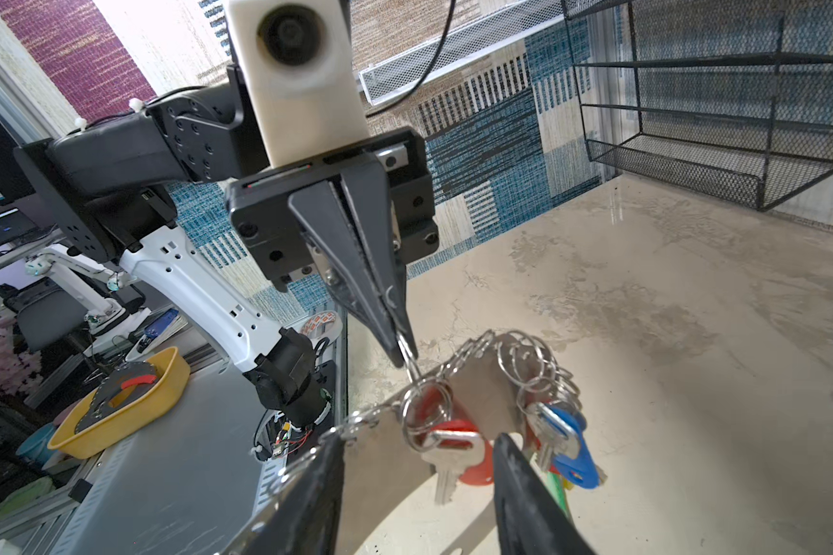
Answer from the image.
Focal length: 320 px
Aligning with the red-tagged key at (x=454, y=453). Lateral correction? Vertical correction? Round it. right 0.01 meters, down 0.02 meters
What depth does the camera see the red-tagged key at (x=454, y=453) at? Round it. 0.11 meters
